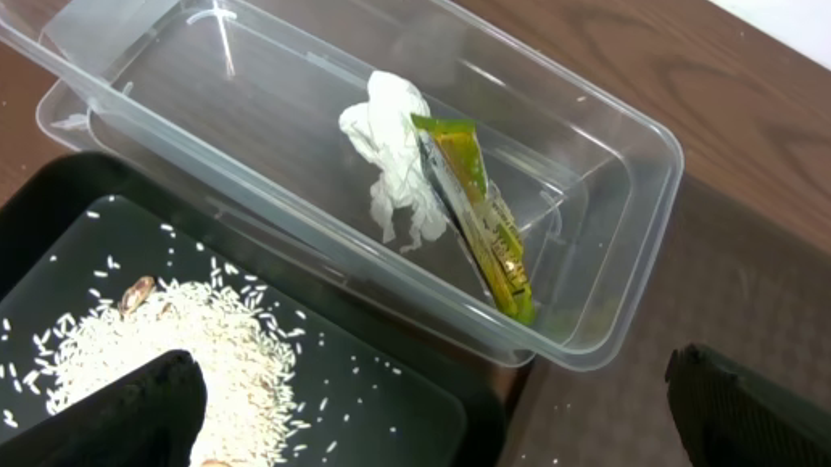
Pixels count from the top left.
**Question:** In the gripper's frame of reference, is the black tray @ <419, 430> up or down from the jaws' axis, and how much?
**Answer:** down: 17.6 centimetres

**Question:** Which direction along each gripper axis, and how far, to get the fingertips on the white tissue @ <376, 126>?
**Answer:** left: 3.3 centimetres, down: 3.0 centimetres, forward: 22.6 centimetres

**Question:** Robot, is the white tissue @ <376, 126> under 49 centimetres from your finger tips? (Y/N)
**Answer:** Y

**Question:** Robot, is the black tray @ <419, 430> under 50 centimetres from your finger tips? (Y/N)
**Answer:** Y

